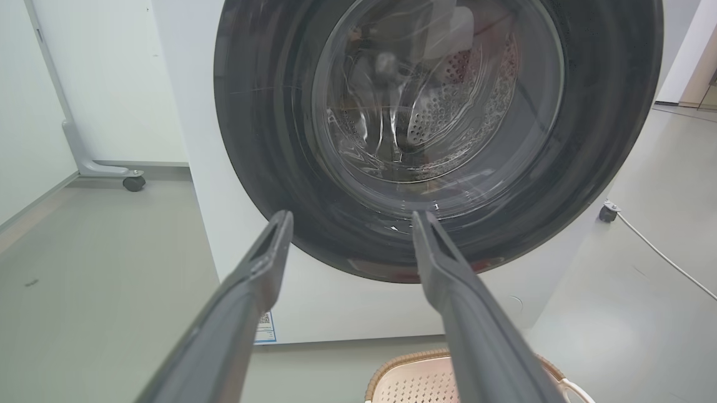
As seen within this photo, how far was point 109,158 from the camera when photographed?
1012 mm

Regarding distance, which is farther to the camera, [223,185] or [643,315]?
[643,315]

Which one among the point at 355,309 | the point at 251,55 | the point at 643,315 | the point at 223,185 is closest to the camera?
the point at 251,55

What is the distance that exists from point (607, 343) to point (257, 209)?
2.779ft

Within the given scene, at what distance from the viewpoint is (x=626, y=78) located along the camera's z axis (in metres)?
0.33

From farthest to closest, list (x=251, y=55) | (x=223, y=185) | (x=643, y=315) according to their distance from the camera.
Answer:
(x=643, y=315), (x=223, y=185), (x=251, y=55)

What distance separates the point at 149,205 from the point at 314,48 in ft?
2.71

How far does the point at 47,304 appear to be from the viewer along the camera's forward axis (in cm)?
56.8

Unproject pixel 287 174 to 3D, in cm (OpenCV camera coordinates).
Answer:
(-9.0, -3.4, 38.8)

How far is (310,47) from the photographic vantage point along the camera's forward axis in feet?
1.04

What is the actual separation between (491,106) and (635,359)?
0.72 m

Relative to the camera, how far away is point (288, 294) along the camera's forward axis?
53.0 cm

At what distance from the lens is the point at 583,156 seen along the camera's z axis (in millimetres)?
389

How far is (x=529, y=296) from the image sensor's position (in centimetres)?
59.0

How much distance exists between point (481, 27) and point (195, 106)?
34.0 cm

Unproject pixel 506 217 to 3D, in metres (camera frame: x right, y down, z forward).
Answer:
(0.212, 0.023, 0.436)

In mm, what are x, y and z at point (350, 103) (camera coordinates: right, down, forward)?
(-10, -125, 389)

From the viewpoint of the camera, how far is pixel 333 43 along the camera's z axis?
325 millimetres

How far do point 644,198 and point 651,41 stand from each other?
143.2cm

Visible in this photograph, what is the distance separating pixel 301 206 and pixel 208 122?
15.3cm

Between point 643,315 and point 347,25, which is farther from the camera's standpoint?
point 643,315

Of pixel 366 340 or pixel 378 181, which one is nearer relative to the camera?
pixel 378 181

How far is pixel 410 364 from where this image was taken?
441 millimetres
